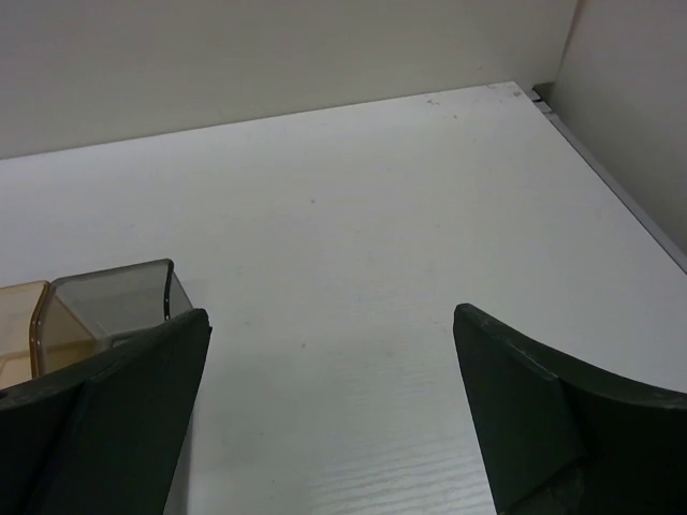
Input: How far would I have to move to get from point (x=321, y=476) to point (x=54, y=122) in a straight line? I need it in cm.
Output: 49.3
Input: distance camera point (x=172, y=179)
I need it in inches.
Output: 17.6
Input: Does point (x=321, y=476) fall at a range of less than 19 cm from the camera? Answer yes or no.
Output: no
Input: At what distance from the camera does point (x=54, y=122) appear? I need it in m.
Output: 0.484
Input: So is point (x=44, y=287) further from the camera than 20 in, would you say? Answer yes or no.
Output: no
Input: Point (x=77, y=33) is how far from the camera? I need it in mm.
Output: 422
